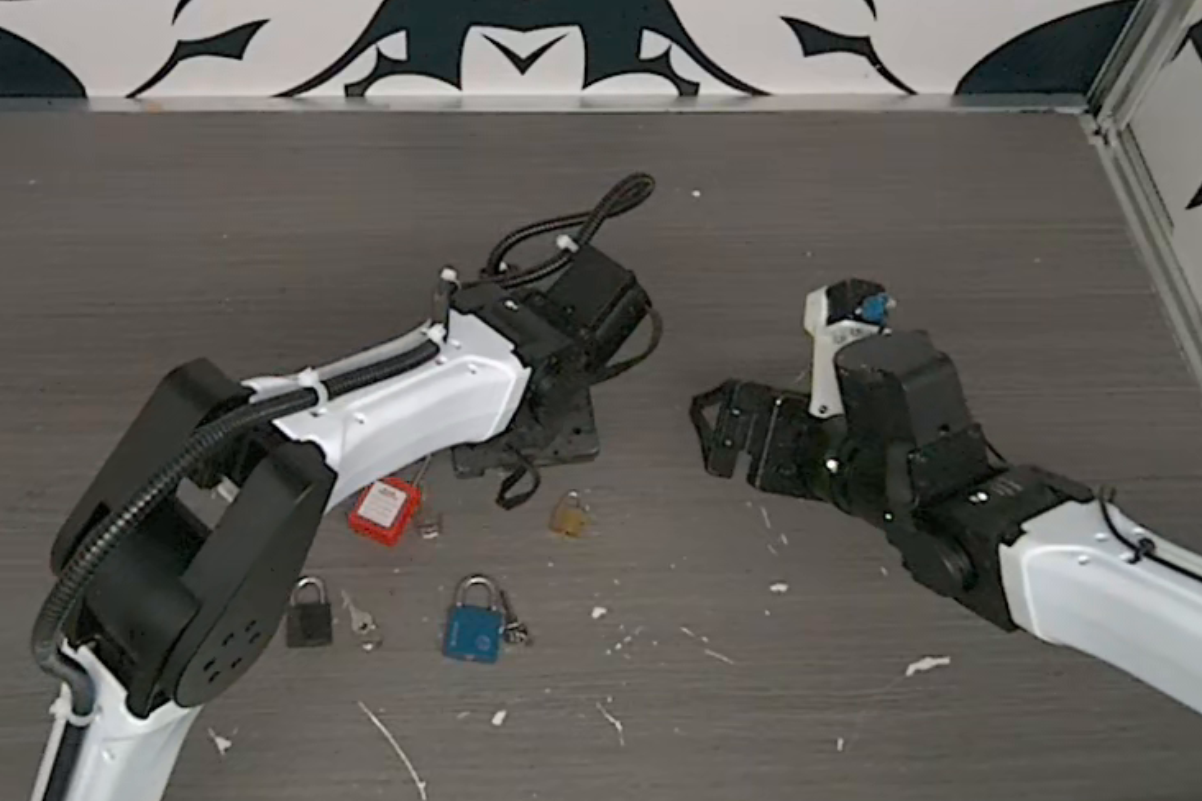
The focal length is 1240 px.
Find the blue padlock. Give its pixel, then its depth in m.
(475, 626), 0.905 m
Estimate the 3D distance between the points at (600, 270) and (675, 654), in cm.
30.4
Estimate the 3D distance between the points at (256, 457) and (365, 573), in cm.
43.6
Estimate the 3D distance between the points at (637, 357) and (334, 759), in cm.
34.4
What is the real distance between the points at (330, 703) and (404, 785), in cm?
7.8
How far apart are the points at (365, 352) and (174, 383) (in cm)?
10.9
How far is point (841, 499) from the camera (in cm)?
76.9
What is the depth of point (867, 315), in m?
0.81
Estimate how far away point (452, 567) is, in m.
0.94
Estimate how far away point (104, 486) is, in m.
0.56
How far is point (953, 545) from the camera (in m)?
0.65
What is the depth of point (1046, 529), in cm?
62.1
